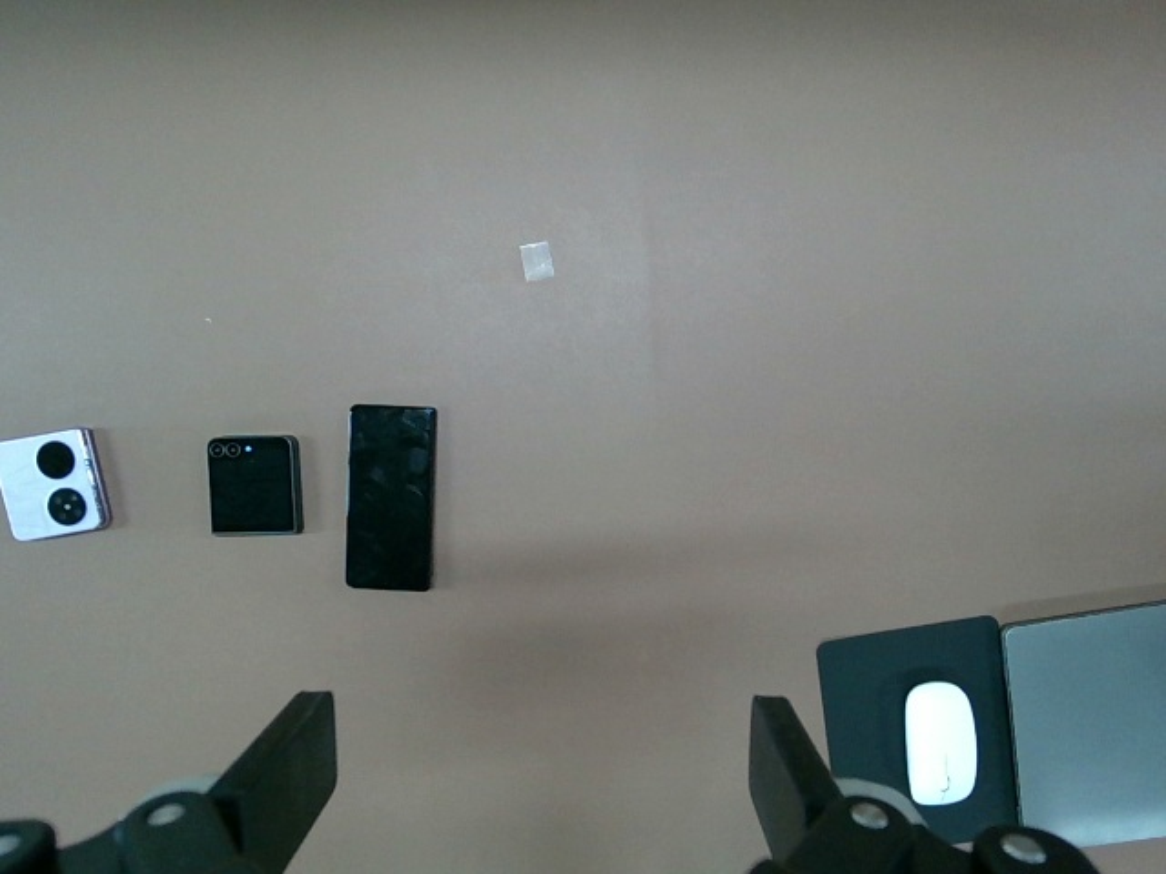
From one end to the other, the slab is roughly 15.6 cm.
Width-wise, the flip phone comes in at 7.4 cm.
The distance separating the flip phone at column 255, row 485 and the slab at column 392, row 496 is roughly 11.3 cm.
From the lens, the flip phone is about 58.7 cm away.
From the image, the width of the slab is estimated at 7.3 cm.
